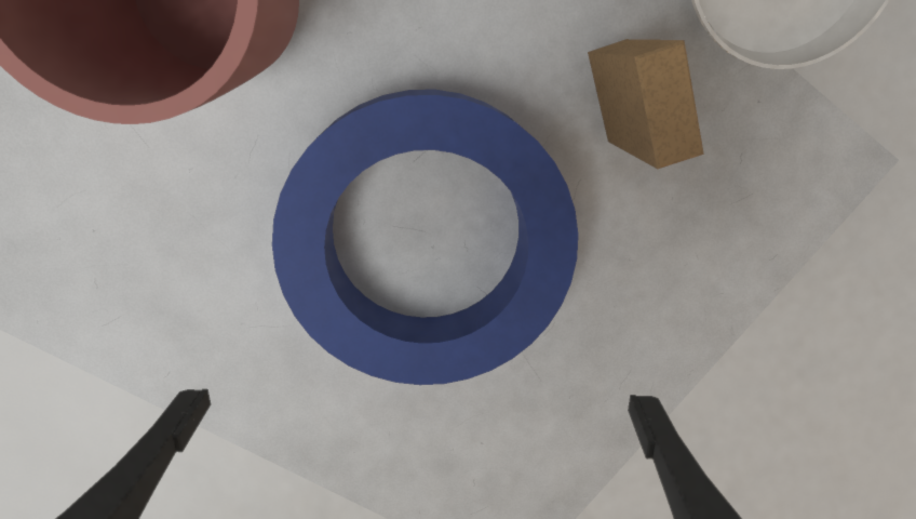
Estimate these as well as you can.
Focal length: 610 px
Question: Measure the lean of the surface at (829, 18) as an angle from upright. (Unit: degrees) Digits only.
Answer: 89

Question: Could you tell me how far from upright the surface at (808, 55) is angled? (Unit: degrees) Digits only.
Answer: 19

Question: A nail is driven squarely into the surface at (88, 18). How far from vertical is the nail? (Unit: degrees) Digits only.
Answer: 86

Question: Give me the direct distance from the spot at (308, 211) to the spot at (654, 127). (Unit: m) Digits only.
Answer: 0.12

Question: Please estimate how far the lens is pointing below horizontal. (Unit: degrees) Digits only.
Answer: 70

